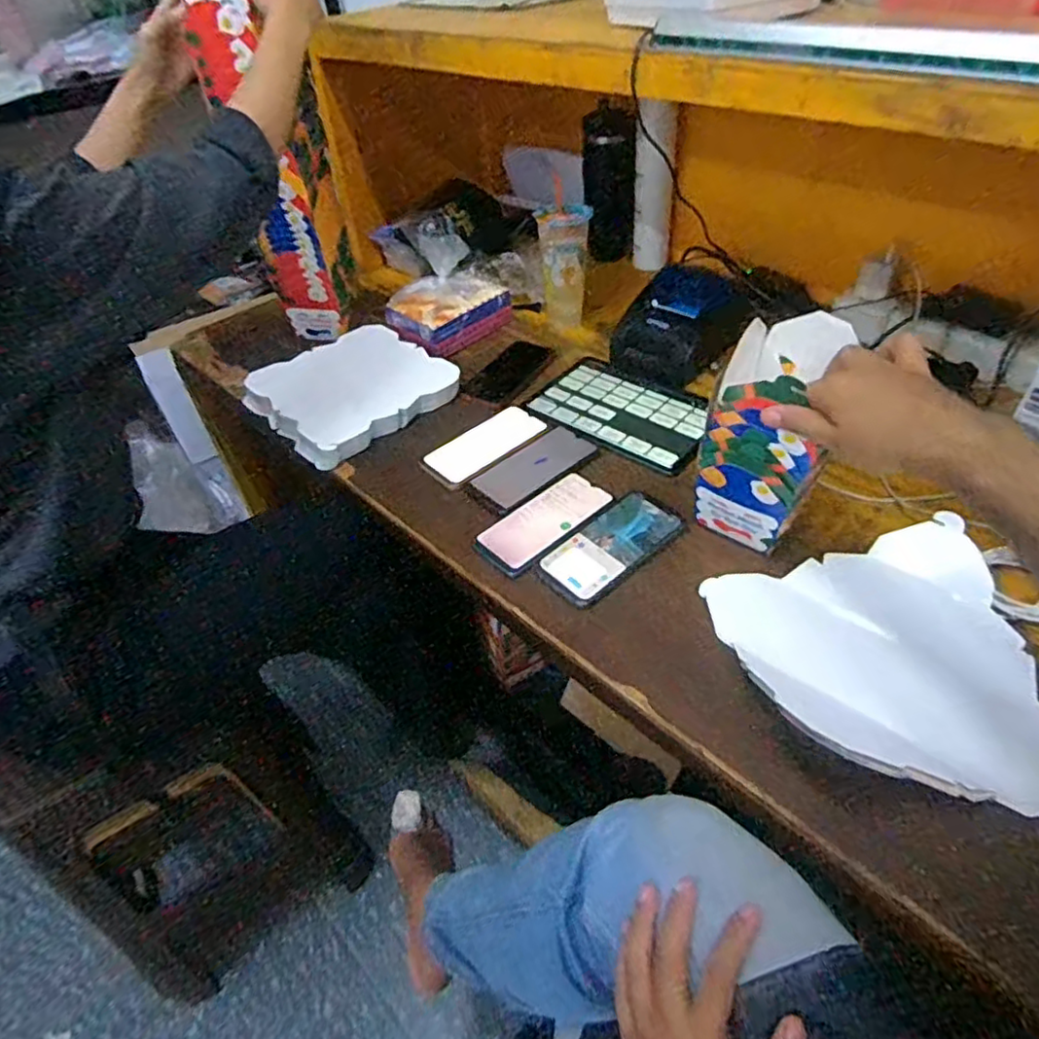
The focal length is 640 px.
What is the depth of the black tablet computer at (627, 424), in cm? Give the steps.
Endpoints: (544, 386), (700, 444)
True size ~ 23.0 cm
Apparent size = sqrt((700 - 544)**2 + (444 - 386)**2) = 166 px
Depth = focal length * true size / apparent size = 640 * 23.0 / 166 = 88.7 cm
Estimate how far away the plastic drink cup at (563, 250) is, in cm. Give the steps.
Endpoints: (561, 179), (551, 321)
True size ~ 22.7 cm
Apparent size = sqrt((561 - 551)**2 + (321 - 179)**2) = 142 px
Depth = focal length * true size / apparent size = 640 * 22.7 / 142 = 102.3 cm
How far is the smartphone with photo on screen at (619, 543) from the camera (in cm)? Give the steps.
Endpoints: (557, 590), (662, 508)
True size ~ 14.6 cm
Apparent size = sqrt((662 - 557)**2 + (590 - 508)**2) = 133 px
Depth = focal length * true size / apparent size = 640 * 14.6 / 133 = 70.3 cm
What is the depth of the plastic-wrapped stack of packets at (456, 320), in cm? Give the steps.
Endpoints: (384, 313), (512, 313)
True size ~ 21.0 cm
Apparent size = 512 - 384 = 128 px
Depth = focal length * true size / apparent size = 640 * 21.0 / 128 = 105.0 cm
